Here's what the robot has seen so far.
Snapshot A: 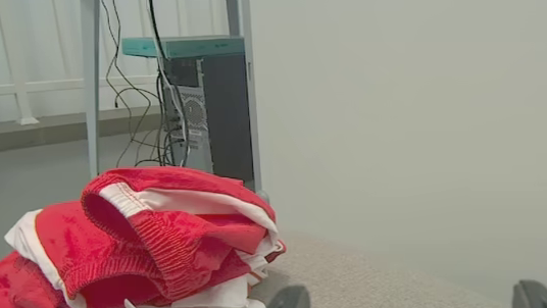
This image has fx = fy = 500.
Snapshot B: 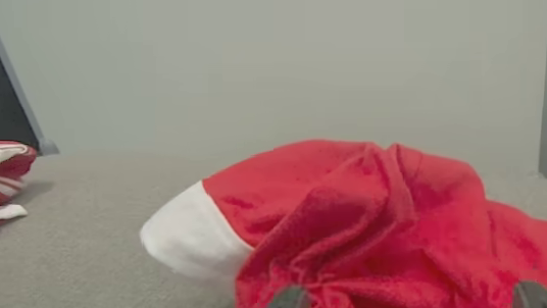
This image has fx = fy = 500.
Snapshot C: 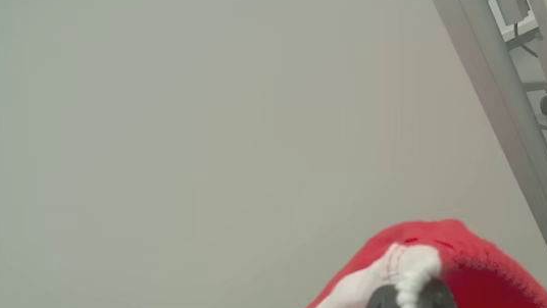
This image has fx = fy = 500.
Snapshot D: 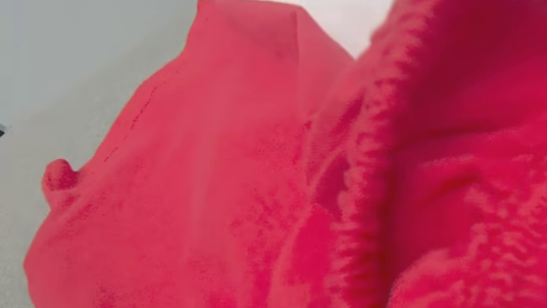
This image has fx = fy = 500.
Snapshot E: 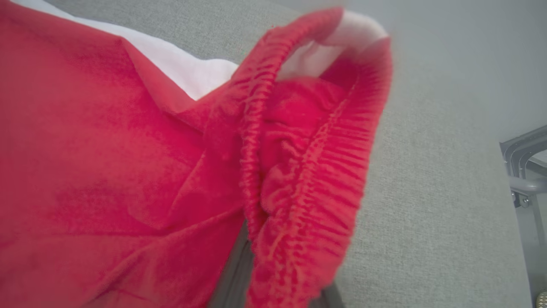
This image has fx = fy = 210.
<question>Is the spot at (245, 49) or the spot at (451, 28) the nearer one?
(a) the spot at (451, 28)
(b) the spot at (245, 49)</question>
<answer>(b) the spot at (245, 49)</answer>
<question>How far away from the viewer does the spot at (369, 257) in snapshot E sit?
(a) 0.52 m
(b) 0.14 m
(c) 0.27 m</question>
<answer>(b) 0.14 m</answer>
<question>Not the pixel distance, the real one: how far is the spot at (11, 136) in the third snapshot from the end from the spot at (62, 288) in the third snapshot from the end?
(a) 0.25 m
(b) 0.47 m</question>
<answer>(a) 0.25 m</answer>
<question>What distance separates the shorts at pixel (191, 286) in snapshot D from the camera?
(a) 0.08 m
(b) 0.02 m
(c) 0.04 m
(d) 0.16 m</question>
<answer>(d) 0.16 m</answer>
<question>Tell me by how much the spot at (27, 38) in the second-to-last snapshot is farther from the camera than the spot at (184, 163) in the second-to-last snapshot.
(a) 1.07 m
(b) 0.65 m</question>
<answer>(b) 0.65 m</answer>
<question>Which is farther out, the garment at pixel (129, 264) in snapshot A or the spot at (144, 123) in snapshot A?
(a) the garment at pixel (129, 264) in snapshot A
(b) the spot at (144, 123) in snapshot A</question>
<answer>(b) the spot at (144, 123) in snapshot A</answer>
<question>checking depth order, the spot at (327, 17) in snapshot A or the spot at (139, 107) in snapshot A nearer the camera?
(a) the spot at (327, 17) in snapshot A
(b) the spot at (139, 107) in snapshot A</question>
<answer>(a) the spot at (327, 17) in snapshot A</answer>
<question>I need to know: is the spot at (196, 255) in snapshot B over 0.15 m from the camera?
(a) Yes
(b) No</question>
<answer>(a) Yes</answer>
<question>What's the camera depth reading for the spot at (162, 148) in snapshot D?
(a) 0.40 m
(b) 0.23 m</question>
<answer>(b) 0.23 m</answer>
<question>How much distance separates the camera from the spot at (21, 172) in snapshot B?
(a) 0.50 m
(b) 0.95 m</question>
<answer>(a) 0.50 m</answer>
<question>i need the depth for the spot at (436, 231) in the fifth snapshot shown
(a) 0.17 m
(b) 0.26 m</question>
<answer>(a) 0.17 m</answer>
